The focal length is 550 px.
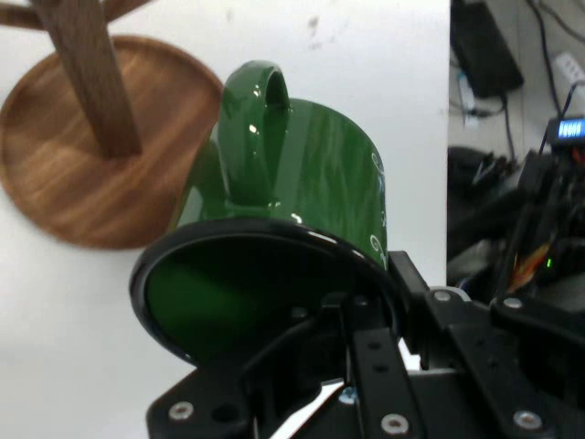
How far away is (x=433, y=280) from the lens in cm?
37.5

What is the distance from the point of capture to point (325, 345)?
0.150 metres

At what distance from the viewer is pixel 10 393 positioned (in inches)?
12.28

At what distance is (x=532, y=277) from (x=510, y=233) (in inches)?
3.16

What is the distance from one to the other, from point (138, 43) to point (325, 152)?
23.4 centimetres

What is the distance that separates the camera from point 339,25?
423 millimetres

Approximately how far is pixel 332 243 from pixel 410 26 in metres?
0.331

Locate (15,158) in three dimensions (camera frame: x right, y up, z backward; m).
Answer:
(-0.168, 0.037, -0.338)

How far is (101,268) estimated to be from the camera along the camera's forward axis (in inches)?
13.33

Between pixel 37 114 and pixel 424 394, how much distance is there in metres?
0.316

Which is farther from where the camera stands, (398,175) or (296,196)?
(398,175)

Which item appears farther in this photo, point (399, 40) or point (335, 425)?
point (399, 40)

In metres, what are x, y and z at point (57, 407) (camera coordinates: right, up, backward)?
(-0.133, -0.106, -0.314)

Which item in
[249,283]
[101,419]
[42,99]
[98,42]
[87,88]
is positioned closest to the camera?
[249,283]

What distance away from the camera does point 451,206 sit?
2.764ft

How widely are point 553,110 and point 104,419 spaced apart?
1062 mm

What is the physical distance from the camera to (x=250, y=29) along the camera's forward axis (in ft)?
1.339

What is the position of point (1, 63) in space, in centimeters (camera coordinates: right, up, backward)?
(-18.6, 9.9, -35.6)

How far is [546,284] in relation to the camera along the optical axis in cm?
63.5

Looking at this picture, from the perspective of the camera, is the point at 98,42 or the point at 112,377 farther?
the point at 112,377

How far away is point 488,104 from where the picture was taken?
108.7 centimetres

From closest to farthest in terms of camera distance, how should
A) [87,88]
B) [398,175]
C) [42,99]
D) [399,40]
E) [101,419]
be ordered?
[87,88] → [101,419] → [42,99] → [398,175] → [399,40]

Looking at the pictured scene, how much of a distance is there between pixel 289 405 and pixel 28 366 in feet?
0.752
